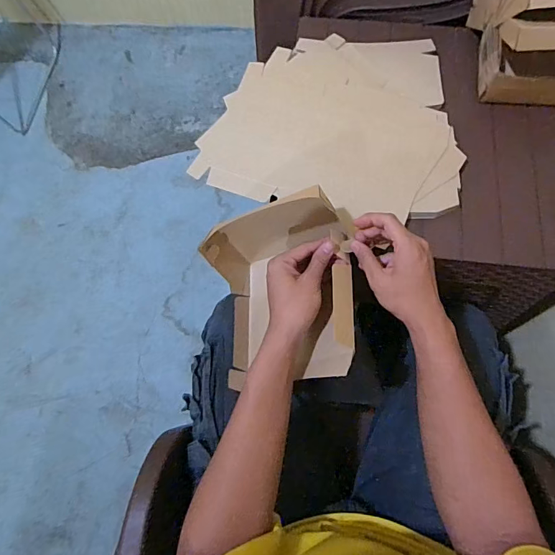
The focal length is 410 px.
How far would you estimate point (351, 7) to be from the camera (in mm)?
723

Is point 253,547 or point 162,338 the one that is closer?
point 253,547

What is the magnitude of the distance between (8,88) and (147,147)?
1.927 ft

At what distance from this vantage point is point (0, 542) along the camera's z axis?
1.134 metres

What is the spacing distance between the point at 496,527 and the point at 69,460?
1084 mm

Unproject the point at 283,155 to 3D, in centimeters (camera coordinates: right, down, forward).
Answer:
(1.1, -18.7, 62.0)

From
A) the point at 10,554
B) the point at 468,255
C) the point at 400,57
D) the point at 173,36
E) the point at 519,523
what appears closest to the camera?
the point at 519,523

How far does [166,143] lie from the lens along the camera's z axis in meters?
1.415

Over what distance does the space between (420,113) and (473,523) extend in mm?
543

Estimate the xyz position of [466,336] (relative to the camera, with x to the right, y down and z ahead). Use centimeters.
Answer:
(27.6, 8.5, 58.5)

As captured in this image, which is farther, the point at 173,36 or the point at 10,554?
the point at 173,36

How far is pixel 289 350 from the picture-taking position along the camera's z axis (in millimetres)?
473

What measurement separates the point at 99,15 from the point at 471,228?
65.08 inches

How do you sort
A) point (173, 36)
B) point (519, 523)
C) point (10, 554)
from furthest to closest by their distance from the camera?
point (173, 36)
point (10, 554)
point (519, 523)

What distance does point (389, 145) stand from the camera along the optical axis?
23.98 inches

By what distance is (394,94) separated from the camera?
0.632 meters

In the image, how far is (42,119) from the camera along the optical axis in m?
1.496

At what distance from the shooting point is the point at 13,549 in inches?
44.20

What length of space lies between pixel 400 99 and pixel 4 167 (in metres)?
1.399

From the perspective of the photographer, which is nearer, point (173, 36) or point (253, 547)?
point (253, 547)

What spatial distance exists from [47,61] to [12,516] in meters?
1.469

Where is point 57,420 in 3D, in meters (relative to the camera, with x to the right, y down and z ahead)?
(-0.582, 0.377, 1.180)

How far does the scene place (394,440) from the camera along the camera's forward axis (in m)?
0.606
